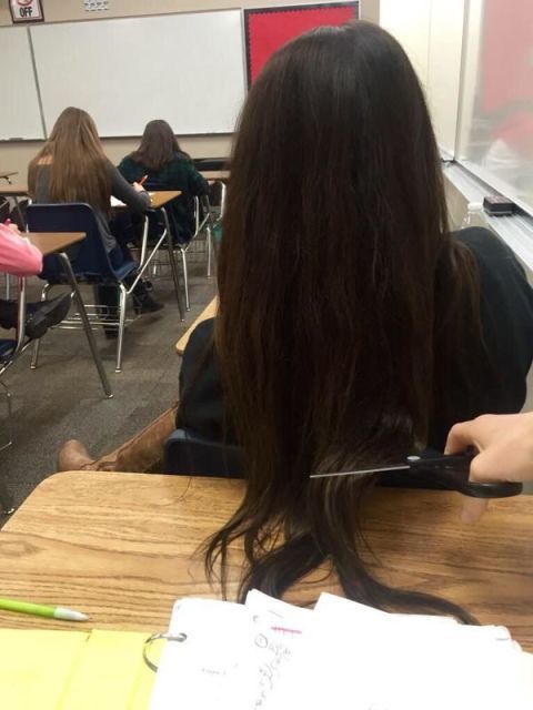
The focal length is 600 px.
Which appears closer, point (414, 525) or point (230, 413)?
point (414, 525)

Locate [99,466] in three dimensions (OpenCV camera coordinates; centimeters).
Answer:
(-31, 20, 111)

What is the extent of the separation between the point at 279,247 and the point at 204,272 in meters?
4.20

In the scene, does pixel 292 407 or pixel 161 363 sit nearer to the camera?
pixel 292 407

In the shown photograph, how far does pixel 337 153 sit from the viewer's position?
2.03 ft

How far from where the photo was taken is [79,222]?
279 cm

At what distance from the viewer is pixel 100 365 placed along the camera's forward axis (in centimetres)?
267

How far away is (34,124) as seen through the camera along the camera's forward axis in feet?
19.2

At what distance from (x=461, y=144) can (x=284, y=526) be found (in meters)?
2.54

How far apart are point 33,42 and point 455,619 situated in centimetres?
638

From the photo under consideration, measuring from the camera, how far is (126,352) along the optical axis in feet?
10.7

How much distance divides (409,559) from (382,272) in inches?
11.4

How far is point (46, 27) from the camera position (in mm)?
5508

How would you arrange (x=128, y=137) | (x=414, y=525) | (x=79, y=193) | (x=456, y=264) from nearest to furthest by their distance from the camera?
1. (x=414, y=525)
2. (x=456, y=264)
3. (x=79, y=193)
4. (x=128, y=137)

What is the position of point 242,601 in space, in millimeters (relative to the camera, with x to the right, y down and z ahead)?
(-20, 211, 515)

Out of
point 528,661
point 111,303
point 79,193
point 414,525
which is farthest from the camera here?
point 111,303

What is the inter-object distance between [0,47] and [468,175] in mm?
5056

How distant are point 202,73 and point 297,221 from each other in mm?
5430

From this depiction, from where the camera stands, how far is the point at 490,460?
0.51 metres

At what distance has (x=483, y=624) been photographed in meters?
0.48

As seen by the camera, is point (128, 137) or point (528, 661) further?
point (128, 137)

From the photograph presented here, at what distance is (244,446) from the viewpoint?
0.71 meters

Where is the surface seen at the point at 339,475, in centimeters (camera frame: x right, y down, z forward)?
(8, 13, 63)
